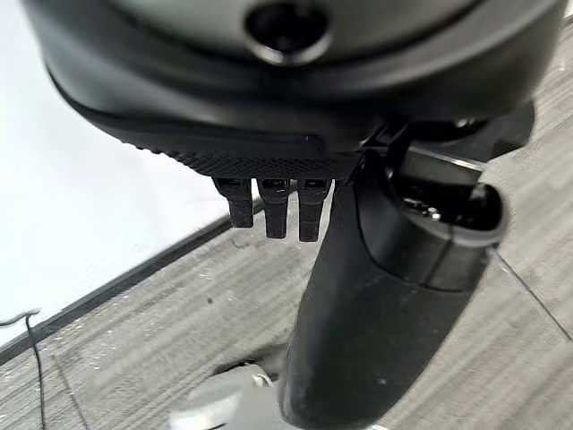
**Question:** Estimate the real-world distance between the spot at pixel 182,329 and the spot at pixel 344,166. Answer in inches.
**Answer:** 25.0 in

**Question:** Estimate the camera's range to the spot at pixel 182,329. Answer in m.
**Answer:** 0.598 m

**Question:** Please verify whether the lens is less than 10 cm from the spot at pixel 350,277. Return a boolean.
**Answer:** True

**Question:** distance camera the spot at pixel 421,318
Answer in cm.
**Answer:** 6.1 cm

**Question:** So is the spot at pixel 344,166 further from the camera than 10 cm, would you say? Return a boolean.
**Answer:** False

